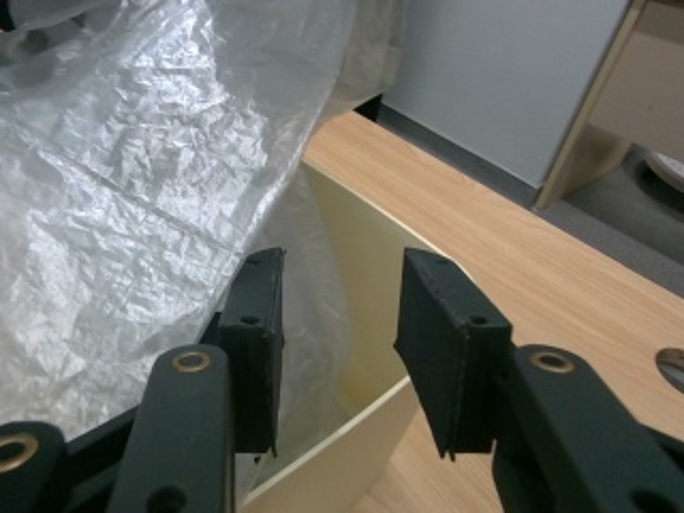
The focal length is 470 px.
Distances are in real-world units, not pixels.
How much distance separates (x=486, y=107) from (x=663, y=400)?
1.41 meters

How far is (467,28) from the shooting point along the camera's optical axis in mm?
1518

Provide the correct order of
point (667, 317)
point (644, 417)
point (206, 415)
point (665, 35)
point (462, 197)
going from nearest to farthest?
point (206, 415), point (644, 417), point (667, 317), point (462, 197), point (665, 35)

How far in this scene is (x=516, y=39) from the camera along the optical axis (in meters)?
1.43

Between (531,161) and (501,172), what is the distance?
11.7 cm

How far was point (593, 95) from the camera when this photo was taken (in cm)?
136.3

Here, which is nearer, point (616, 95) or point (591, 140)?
point (616, 95)

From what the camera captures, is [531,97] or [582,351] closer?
[582,351]

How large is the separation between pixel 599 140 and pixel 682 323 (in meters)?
1.39

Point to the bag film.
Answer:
[67, 214]

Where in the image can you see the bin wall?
[364,257]

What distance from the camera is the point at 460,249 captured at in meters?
0.45

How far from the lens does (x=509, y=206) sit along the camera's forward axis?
51.2cm

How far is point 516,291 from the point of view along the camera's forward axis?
41.0 cm

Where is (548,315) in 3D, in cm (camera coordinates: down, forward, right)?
(4.8, 39.5, 16.7)

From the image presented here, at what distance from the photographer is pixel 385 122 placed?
187.1cm

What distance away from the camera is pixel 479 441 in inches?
3.15

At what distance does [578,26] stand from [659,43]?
19.6 cm

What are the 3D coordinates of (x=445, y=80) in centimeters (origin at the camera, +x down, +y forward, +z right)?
(-61.8, 166.1, 35.9)
